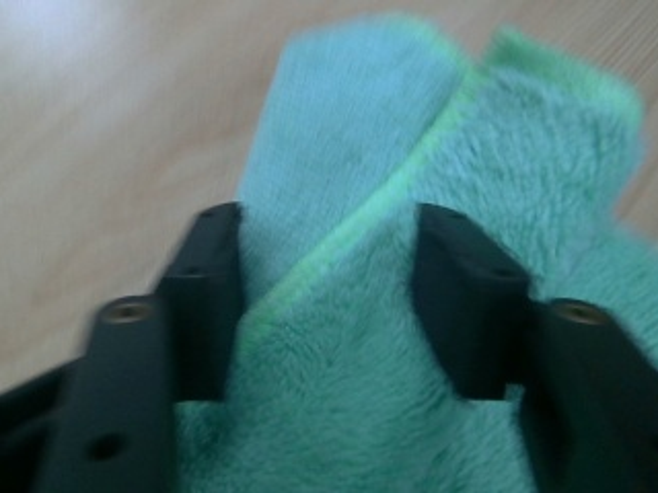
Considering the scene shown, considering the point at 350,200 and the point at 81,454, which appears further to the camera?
the point at 350,200

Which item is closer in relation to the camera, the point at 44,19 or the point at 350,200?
the point at 350,200

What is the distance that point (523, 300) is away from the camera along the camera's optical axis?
0.08 m

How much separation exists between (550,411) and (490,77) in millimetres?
98

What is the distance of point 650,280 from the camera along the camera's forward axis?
0.358 ft

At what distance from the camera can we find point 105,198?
0.427ft

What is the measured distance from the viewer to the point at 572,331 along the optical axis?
69 millimetres

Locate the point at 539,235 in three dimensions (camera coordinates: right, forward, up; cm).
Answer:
(5.0, 11.0, 0.3)

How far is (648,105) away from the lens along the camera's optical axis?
0.469 feet

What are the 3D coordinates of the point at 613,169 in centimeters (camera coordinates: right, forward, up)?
(7.3, 11.9, 2.0)

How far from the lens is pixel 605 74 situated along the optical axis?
14.6 cm

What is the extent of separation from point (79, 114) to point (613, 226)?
0.16 m

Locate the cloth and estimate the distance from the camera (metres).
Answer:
(484,155), 0.120 metres

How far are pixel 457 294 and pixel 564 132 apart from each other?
0.07 metres

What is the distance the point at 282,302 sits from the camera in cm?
10.3

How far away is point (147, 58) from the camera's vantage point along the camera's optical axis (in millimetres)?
147

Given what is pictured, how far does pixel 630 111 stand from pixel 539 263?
62mm

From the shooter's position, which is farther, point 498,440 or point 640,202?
point 640,202
